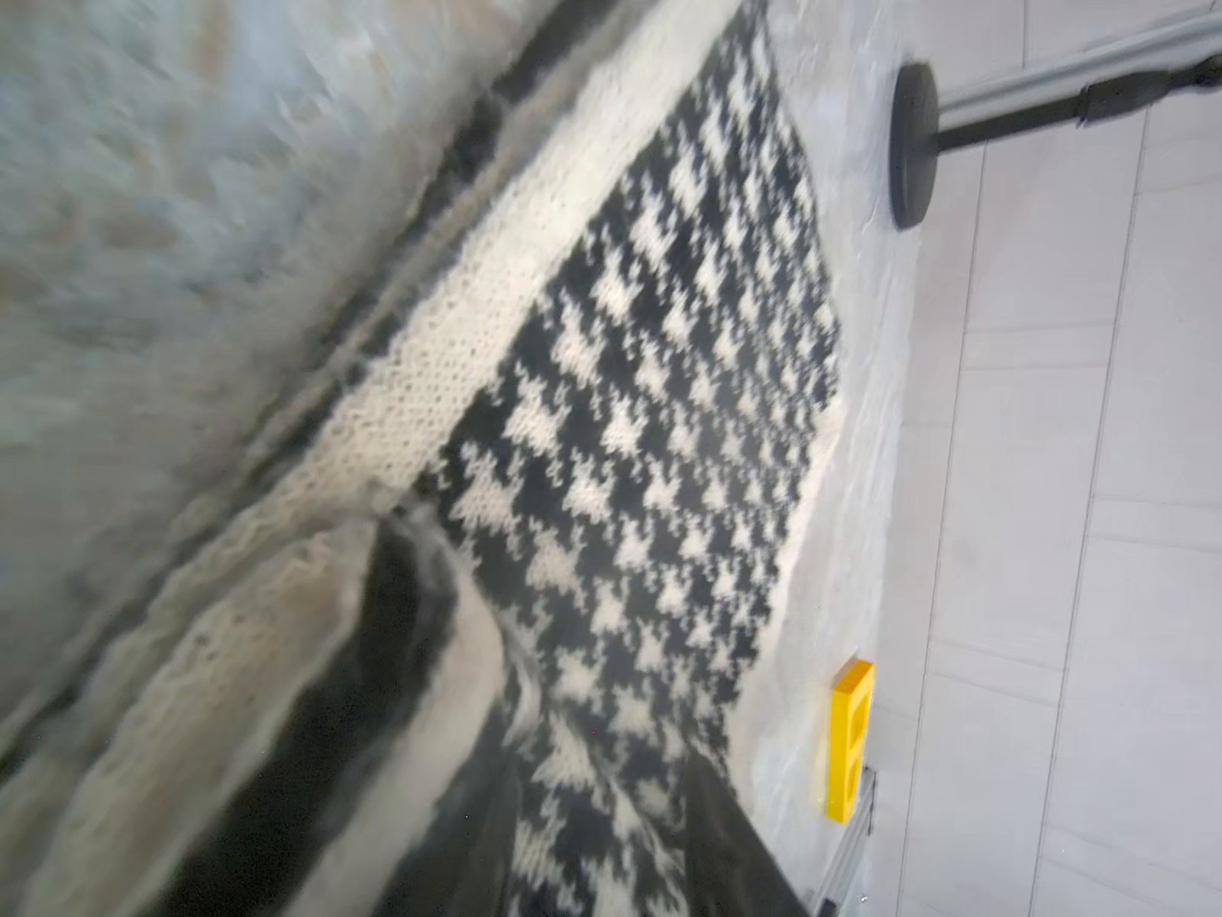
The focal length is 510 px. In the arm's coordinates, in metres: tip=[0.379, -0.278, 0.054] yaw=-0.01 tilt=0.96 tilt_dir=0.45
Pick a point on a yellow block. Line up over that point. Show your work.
Yellow block: at (855, 685)
Where the gripper would land: (607, 765)
Error right in the picture ≈ 0.359 m
Error up in the picture ≈ -0.137 m (measured parallel to the ground, though from here the point appears above the landing spot)
Picture right, in the arm's axes = (cos(yaw), sin(yaw)) = (cos(-0.01), sin(-0.01)) = (1.000, -0.010)
Picture up, in the arm's axes = (-sin(yaw), cos(yaw)) = (0.010, 1.000)
Move = error right × picture right + error up × picture up = 0.359 × (1.000, -0.010) + (-0.137) × (0.010, 1.000) = (0.358, -0.141) m
New position = tip + move = (0.379, -0.278) + (0.358, -0.141) = (0.737, -0.419) m
Distance to move = √(0.358² + (-0.141)²) = 0.385 m
Lined up to begin with (within 0.02 m)? 0.385 ≥ 0.02, so no
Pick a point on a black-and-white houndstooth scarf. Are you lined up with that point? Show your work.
Black-and-white houndstooth scarf: at (595, 399)
Where the gripper would land: (607, 765)
Error right in the picture ≈ 0.042 m (measured parallel to the ground, though from here the point appears left of the landing spot)
Error up in the picture ≈ 0.065 m
Picture right, in the arm's axes = (cos(yaw), sin(yaw)) = (cos(-0.01), sin(-0.01)) = (1.000, -0.010)
Picture up, in the arm's axes = (-sin(yaw), cos(yaw)) = (0.010, 1.000)
Move = error right × picture right + error up × picture up = 0.042 × (1.000, -0.010) + 0.065 × (0.010, 1.000) = (0.043, 0.065) m
New position = tip + move = (0.379, -0.278) + (0.043, 0.065) = (0.422, -0.213) m
Distance to move = √(0.043² + 0.065²) = 0.078 m
Lined up (within 0.02 m)? 0.078 ≥ 0.02, so no
